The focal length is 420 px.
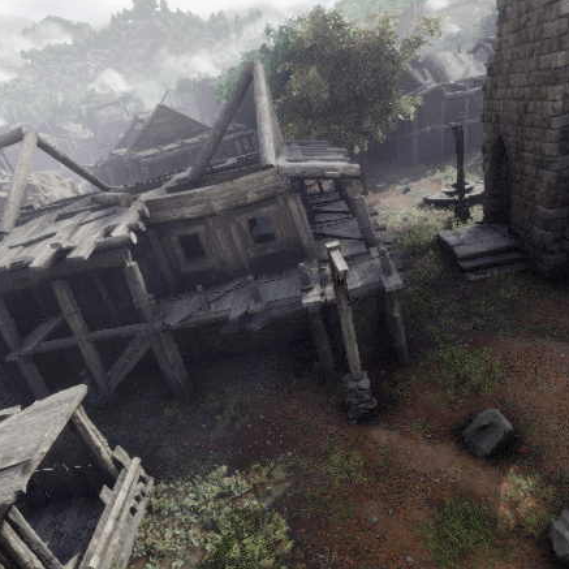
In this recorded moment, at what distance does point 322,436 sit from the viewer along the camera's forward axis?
10.4 meters

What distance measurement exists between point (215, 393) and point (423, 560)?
7.87 metres

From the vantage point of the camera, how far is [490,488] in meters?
8.16

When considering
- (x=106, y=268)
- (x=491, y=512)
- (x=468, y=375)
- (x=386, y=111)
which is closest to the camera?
(x=491, y=512)

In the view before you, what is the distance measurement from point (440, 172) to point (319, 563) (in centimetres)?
3207

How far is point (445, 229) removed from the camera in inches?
883

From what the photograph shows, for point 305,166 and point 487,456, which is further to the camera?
point 305,166

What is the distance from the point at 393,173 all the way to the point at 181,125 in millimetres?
20436

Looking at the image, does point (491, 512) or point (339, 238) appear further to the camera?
point (339, 238)

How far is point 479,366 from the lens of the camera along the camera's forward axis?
1135 centimetres

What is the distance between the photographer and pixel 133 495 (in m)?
9.29

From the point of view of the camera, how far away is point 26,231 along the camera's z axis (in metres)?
13.8

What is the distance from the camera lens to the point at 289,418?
36.6 feet

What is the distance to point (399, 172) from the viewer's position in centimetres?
3656

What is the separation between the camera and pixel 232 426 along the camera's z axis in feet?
38.0

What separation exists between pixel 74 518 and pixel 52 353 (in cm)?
778

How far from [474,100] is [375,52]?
57.5 feet

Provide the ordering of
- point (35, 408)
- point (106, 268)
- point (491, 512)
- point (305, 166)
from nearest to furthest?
1. point (491, 512)
2. point (35, 408)
3. point (106, 268)
4. point (305, 166)

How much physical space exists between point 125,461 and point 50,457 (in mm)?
4002

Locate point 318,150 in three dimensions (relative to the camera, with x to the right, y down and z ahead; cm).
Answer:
(135, -520, 1717)

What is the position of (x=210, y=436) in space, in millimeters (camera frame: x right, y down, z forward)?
(-2077, 4293, 11275)

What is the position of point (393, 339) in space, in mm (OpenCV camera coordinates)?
(3217, 1644, 12119)
